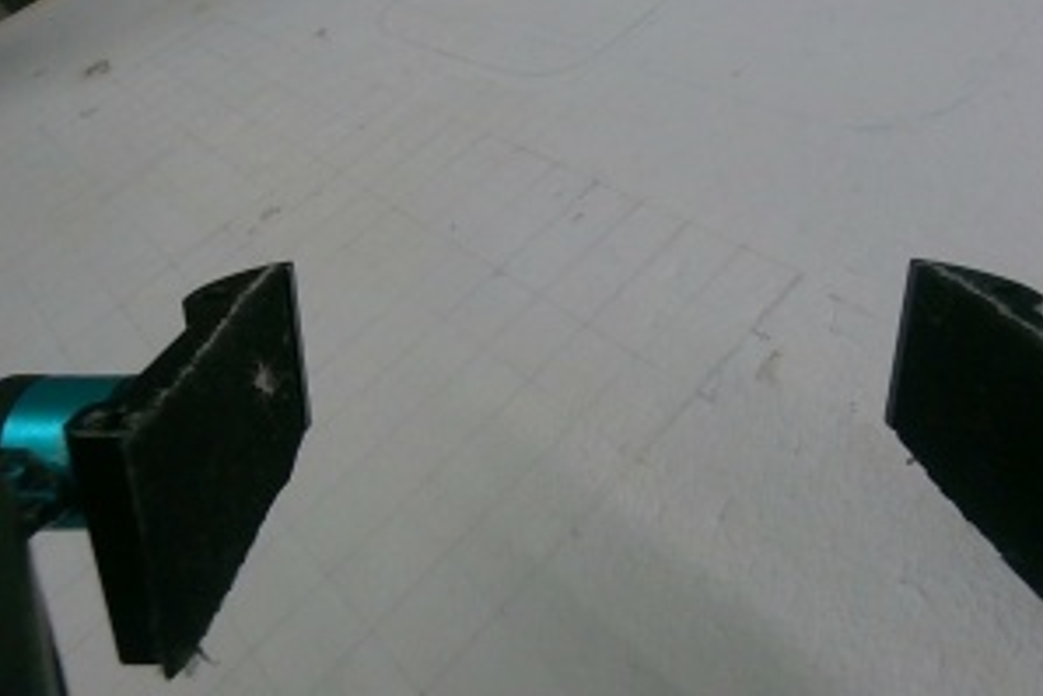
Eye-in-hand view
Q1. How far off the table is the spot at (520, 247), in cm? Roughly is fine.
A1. 0 centimetres

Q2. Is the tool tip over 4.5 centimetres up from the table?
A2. yes

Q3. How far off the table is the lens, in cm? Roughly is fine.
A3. 17 centimetres

